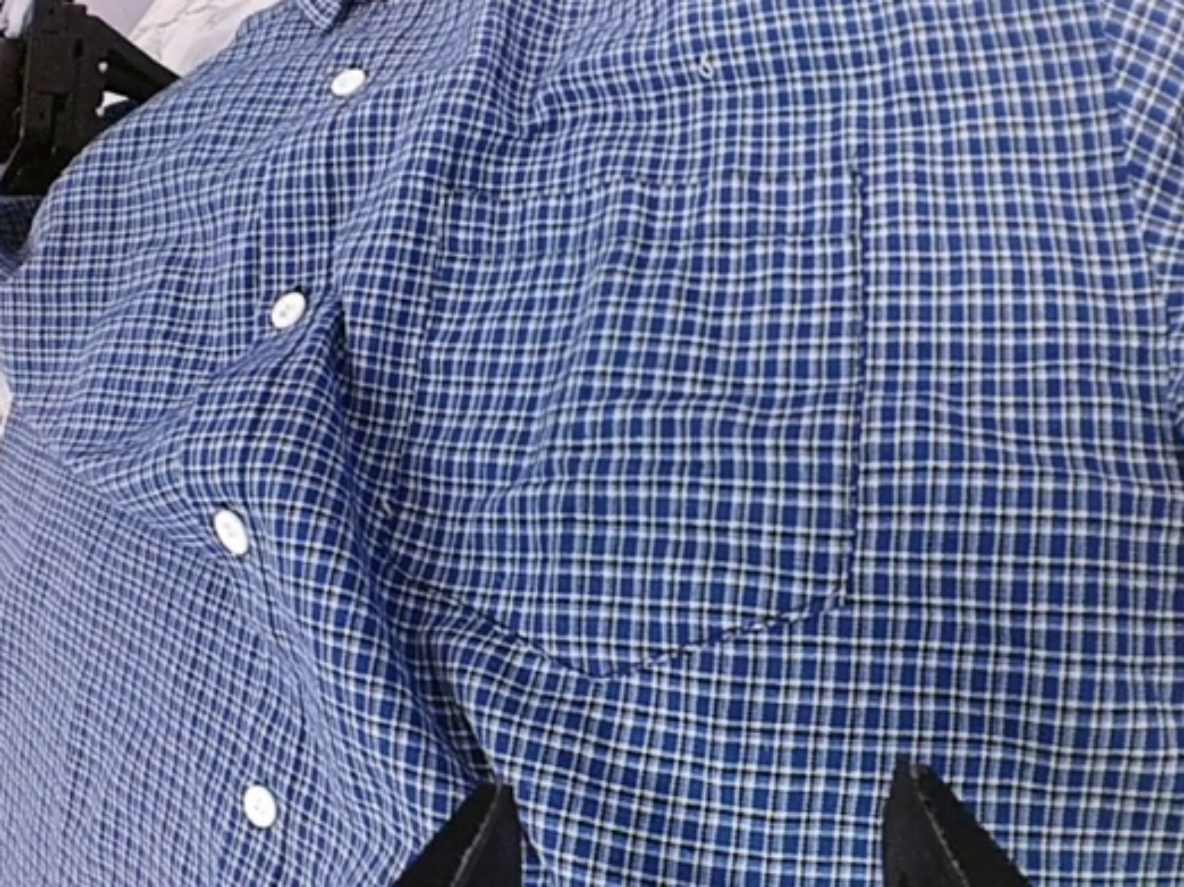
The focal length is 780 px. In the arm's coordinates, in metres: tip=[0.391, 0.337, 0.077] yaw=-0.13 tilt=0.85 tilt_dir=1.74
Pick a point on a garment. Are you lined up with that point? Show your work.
Garment: pixel (640, 370)
Going straight down, the gripper lands at: (789, 770)
Gap right in the image ≈ -0.031 m
Gap up in the image ≈ 0.093 m
Image right, in the arm's axes = (cos(yaw), sin(yaw)) = (cos(-0.13), sin(-0.13)) = (0.992, -0.130)
Image up, in the arm's axes = (-sin(yaw), cos(yaw)) = (0.130, 0.992)
Move = gap right × image right + gap up × image up = -0.031 × (0.992, -0.130) + 0.093 × (0.130, 0.992) = (-0.019, 0.096) m
Target = tip + move = (0.391, 0.337) + (-0.019, 0.096) = (0.372, 0.433) m
Distance to move = √((-0.019)² + 0.096²) = 0.098 m
Lined up (within 0.02 m)? 0.098 ≥ 0.02, so no
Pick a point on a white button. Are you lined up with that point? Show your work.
White button: pixel (232, 531)
Going straight down, the gripper lands at: (789, 770)
Gap right in the image ≈ -0.142 m
Gap up in the image ≈ 0.053 m
Image right, in the arm's axes = (cos(yaw), sin(yaw)) = (cos(-0.13), sin(-0.13)) = (0.992, -0.130)
Image up, in the arm's axes = (-sin(yaw), cos(yaw)) = (0.130, 0.992)
Move = gap right × image right + gap up × image up = -0.142 × (0.992, -0.130) + 0.053 × (0.130, 0.992) = (-0.134, 0.071) m
Target = tip + move = (0.391, 0.337) + (-0.134, 0.071) = (0.257, 0.408) m
Distance to move = √((-0.134)² + 0.071²) = 0.152 m
Lined up (within 0.02 m)? 0.152 ≥ 0.02, so no
